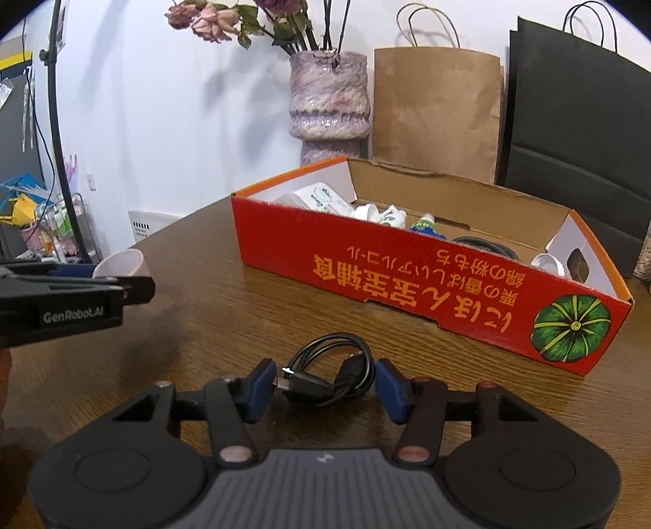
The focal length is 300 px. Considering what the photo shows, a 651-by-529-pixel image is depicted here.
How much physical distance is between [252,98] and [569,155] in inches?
24.37

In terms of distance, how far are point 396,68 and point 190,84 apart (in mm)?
548

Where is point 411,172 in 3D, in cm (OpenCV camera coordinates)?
(11.5, -16.5, 37.9)

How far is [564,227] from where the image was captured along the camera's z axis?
287 millimetres

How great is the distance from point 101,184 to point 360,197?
1253mm

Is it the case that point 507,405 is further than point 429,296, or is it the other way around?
point 429,296

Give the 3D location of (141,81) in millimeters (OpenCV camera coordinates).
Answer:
(-585, -669, 642)

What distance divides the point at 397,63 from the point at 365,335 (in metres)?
0.437

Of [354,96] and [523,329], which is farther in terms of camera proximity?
[354,96]

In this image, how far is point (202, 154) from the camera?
0.700 metres

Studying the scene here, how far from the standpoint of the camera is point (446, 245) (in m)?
0.177

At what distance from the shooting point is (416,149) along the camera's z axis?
1.377 ft

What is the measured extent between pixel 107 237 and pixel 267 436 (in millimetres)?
1568

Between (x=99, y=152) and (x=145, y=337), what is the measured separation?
1265 millimetres

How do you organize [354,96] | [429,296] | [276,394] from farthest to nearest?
[354,96] → [429,296] → [276,394]

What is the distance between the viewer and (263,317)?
23.0cm

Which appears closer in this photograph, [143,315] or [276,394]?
[276,394]

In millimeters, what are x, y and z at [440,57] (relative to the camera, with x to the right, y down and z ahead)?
(172, -357, 329)

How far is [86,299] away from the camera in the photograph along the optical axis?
101mm

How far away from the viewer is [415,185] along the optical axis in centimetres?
38.8

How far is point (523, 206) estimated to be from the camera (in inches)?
12.53

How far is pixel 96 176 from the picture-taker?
100.3cm

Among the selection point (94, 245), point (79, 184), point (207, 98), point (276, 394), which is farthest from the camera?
point (94, 245)
